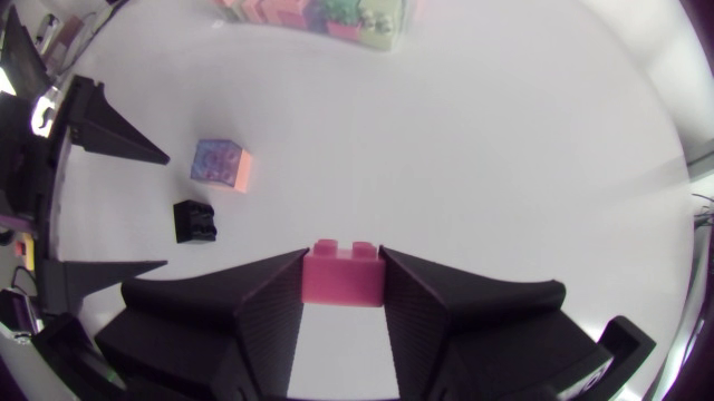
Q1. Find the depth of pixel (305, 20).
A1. 8.2 in.

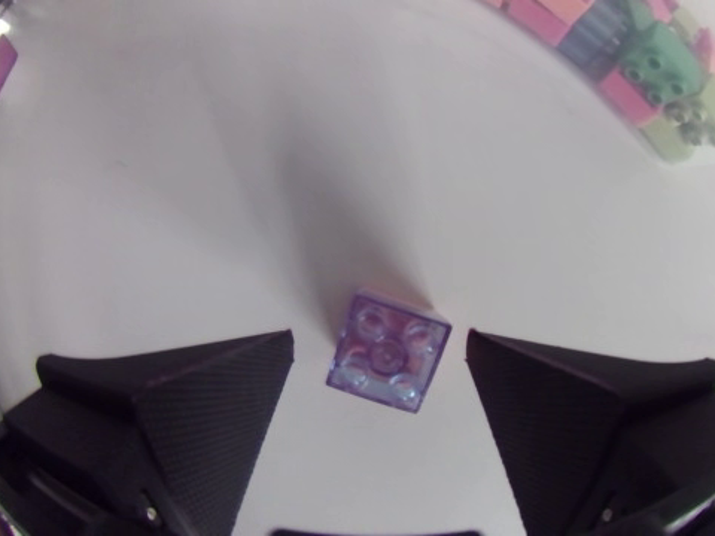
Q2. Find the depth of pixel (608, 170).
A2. 5.0 in.

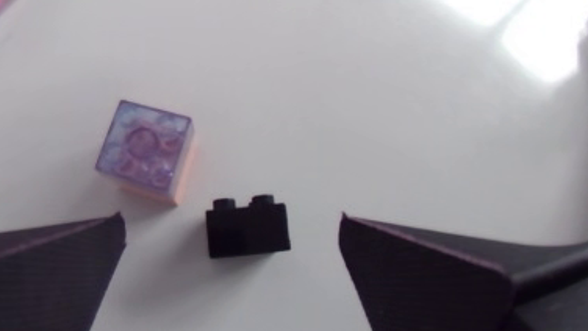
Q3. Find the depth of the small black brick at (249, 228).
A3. 5.3 in.

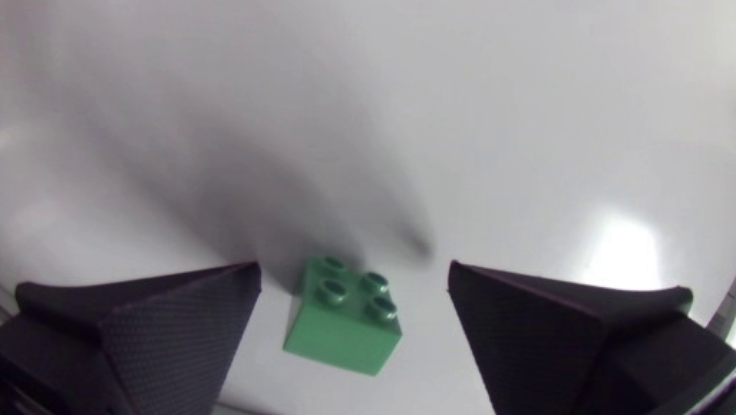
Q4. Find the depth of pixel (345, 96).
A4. 4.0 in.

